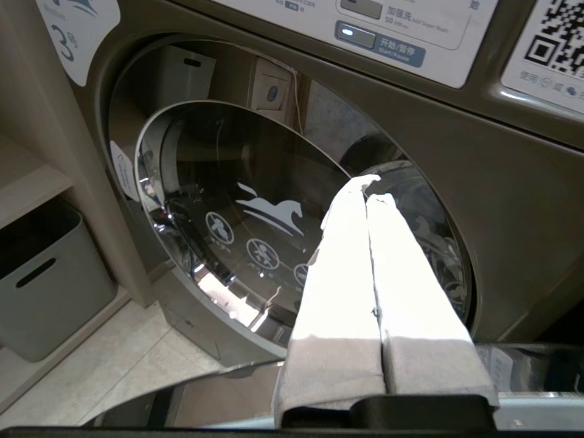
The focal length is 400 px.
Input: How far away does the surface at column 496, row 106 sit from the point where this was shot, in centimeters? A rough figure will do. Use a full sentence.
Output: The distance from the camera to the surface at column 496, row 106 is 19 centimeters.
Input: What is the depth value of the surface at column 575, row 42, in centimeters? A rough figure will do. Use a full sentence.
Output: The surface at column 575, row 42 appears at a camera distance of 16 centimeters.
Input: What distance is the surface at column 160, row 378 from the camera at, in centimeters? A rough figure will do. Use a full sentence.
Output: From where the picture was taken, the surface at column 160, row 378 is about 94 centimeters away.
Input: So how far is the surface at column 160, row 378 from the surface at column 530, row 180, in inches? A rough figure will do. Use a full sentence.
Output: A string stretched from the surface at column 160, row 378 to the surface at column 530, row 180 would measure 37 inches.
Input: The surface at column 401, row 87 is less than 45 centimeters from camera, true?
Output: Yes.
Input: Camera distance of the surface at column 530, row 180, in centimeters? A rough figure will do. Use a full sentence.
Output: The surface at column 530, row 180 has a depth from the camera of 21 centimeters.
